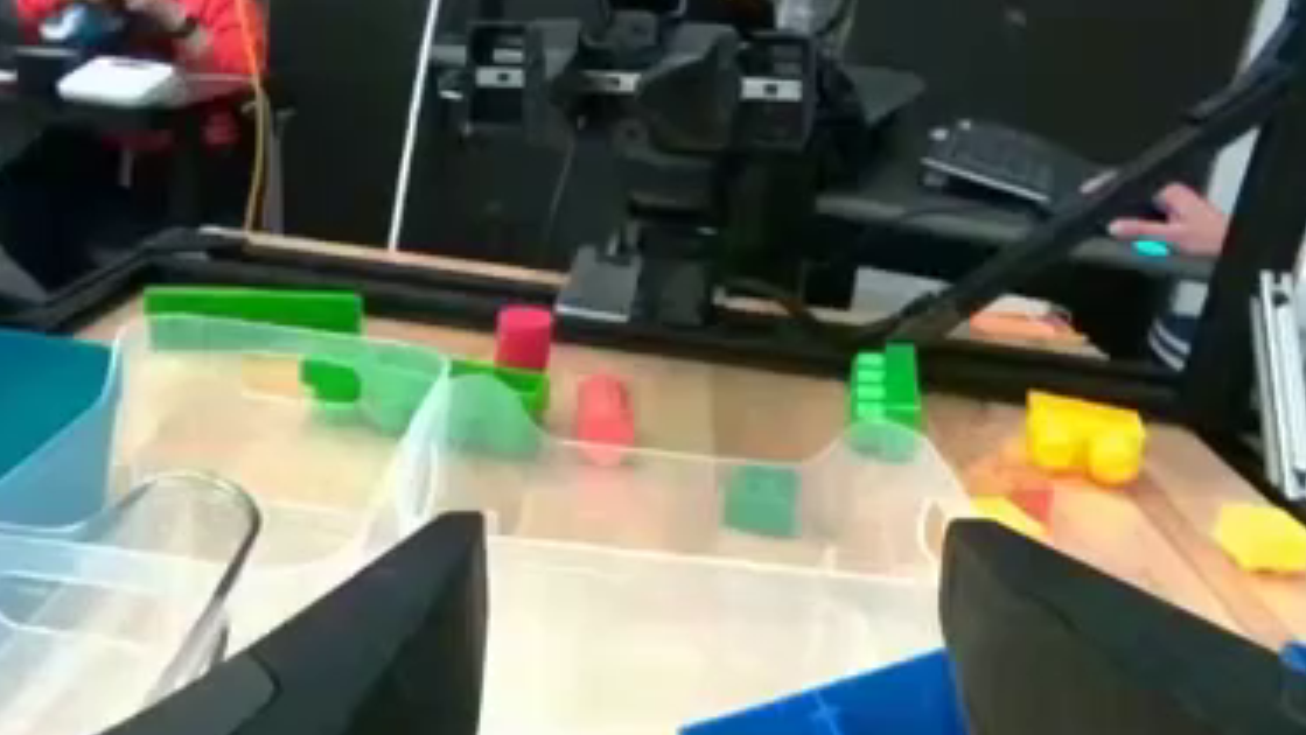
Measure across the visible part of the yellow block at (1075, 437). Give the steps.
True size ≈ 6.4 cm
Endpoints: (1027, 427), (1143, 453)
Apparent size = √((1143 − 1027)² + (453 − 427)²) = 119 px
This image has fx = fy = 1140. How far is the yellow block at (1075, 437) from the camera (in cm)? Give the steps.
Depth = focal length × true size / apparent size = 1140 × 6.4 / 119 = 61.3 cm
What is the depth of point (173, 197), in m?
2.455
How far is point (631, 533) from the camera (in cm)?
51.7
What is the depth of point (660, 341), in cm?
76.7
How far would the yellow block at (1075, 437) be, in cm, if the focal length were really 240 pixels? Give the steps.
Depth = focal length × true size / apparent size = 240 × 6.4 / 119 = 12.9 cm
